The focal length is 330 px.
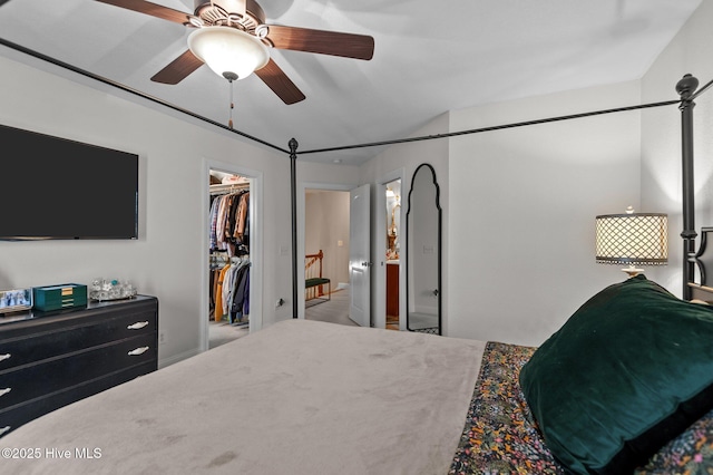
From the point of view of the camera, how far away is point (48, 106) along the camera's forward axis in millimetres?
2299

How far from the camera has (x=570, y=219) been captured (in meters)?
2.65

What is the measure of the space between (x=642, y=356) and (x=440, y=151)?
2.80 metres

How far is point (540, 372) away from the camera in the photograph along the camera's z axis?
2.79 feet

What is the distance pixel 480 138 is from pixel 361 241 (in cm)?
214

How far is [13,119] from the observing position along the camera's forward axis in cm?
214

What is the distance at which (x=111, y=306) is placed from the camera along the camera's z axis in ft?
7.37

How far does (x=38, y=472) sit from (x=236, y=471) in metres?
0.41

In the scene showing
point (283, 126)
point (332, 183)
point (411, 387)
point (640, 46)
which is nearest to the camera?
point (411, 387)

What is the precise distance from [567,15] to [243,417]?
2378mm

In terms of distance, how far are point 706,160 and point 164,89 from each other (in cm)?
346

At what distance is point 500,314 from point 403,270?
3.84 feet

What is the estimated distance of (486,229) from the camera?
296 cm

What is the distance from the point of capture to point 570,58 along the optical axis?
7.24ft

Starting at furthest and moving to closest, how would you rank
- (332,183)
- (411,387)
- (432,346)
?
(332,183) > (432,346) > (411,387)

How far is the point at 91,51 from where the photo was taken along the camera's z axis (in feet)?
6.83

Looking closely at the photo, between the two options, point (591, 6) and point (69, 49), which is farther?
point (69, 49)

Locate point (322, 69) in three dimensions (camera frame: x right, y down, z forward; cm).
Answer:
(-24, -117, 231)

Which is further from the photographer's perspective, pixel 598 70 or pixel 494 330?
pixel 494 330

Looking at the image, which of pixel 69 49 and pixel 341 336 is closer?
pixel 341 336

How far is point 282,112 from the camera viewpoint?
3066 millimetres

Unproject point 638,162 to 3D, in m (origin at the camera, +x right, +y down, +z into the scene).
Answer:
(2.09, -0.56, 2.46)

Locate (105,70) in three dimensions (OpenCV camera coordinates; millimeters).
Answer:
(-1742, -1155, 2309)
